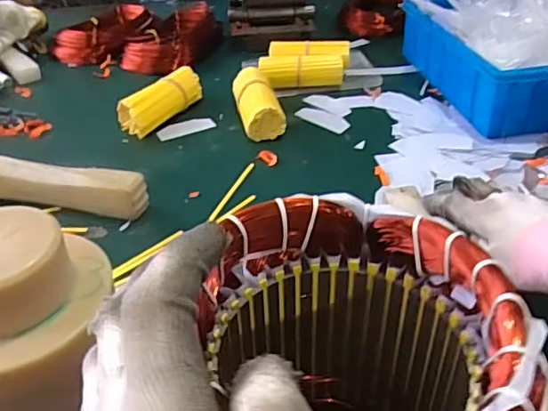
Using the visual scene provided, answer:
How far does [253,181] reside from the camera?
0.57 metres

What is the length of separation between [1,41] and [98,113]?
0.791 ft

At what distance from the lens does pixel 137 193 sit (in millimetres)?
504

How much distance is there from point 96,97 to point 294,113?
276 millimetres

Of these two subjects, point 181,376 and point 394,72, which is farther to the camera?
point 394,72

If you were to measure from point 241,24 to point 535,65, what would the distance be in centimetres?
45.5

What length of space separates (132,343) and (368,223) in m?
0.13

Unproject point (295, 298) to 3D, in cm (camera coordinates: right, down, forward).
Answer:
(1.1, 4.6, 26.7)

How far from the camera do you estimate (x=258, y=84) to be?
2.120 ft

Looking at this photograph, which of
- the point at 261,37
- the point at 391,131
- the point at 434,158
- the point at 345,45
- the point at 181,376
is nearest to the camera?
the point at 181,376

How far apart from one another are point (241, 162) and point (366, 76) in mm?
248

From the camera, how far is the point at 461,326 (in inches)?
8.90

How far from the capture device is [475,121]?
611 millimetres

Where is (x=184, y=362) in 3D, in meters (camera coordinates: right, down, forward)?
(-0.026, 0.045, 0.155)

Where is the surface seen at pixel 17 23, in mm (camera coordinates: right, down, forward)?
(-395, -280, 831)

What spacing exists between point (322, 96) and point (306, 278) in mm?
471

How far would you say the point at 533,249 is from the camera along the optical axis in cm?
35.4

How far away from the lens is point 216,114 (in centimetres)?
67.1

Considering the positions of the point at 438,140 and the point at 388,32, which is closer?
the point at 438,140

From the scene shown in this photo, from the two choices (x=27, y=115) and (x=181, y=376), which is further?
(x=27, y=115)

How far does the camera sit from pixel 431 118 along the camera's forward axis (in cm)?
64.3

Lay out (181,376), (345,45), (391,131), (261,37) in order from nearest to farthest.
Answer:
(181,376)
(391,131)
(345,45)
(261,37)

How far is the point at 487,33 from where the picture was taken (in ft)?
1.90
